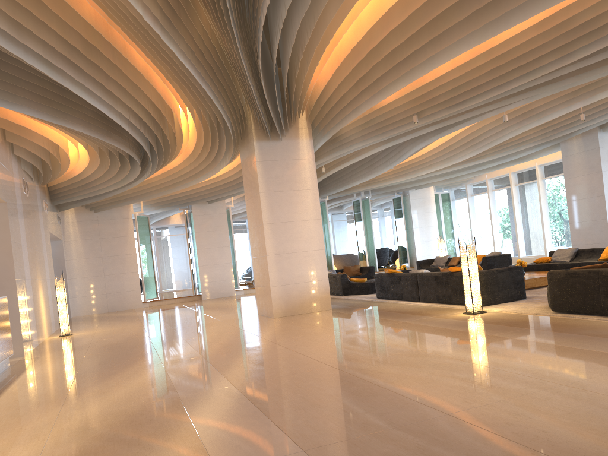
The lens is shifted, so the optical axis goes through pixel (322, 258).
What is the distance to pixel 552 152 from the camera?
16.4 meters

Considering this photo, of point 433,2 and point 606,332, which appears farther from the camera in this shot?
point 433,2

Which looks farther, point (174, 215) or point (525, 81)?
point (174, 215)

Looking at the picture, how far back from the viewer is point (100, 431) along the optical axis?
12.8ft

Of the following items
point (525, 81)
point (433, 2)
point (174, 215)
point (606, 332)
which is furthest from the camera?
point (174, 215)

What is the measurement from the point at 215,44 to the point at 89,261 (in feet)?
44.9

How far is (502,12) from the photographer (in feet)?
19.3

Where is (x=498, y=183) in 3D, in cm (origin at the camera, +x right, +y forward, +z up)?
(713, 2131, 302)

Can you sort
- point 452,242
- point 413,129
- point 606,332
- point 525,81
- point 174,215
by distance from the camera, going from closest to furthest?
1. point 606,332
2. point 525,81
3. point 413,129
4. point 452,242
5. point 174,215

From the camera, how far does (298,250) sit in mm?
10644

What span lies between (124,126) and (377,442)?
23.5 feet

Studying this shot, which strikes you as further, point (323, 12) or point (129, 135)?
point (129, 135)

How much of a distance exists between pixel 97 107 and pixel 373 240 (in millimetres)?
15950

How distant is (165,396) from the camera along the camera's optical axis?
482 centimetres

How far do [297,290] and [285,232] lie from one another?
1.19 m

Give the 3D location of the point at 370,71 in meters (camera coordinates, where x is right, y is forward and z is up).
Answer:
(0.73, 8.06, 2.86)

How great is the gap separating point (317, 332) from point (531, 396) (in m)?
4.50

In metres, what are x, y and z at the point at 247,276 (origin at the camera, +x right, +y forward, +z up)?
(-3.95, 27.78, -0.95)

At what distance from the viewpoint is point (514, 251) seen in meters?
20.9

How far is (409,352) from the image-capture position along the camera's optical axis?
5.54 metres

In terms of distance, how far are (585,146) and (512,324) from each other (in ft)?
31.7

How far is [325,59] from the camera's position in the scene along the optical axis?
7.92m

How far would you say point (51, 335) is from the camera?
12.0 meters
